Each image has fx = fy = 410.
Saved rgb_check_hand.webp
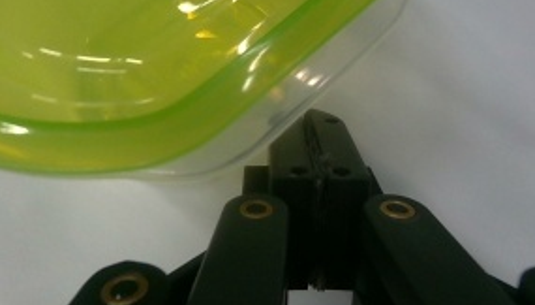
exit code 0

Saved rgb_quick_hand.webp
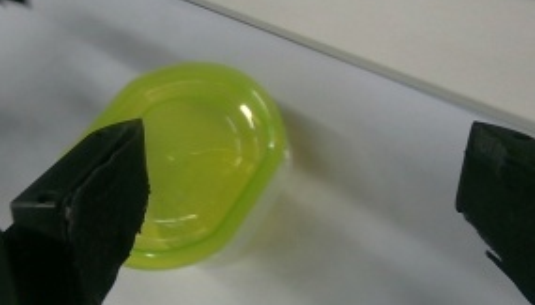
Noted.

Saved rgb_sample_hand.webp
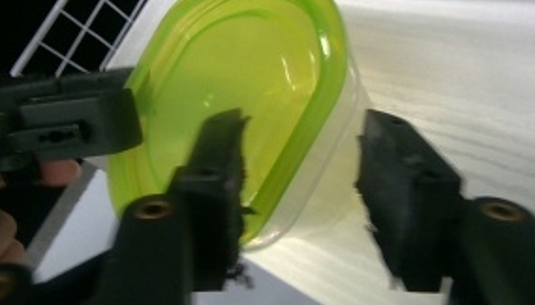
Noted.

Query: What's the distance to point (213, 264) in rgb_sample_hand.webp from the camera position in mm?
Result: Around 81 mm
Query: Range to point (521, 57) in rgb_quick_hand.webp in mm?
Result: Around 223 mm
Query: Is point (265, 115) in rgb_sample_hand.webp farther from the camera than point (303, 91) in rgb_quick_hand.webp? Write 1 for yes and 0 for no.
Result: 0
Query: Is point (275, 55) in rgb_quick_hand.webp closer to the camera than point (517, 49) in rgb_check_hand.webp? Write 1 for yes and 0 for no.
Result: 0
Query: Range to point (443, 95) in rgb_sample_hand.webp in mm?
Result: Around 177 mm
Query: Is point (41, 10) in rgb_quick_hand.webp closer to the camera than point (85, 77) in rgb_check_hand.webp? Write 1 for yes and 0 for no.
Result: 0
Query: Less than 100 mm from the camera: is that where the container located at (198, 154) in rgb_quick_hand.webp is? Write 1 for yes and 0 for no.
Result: 0
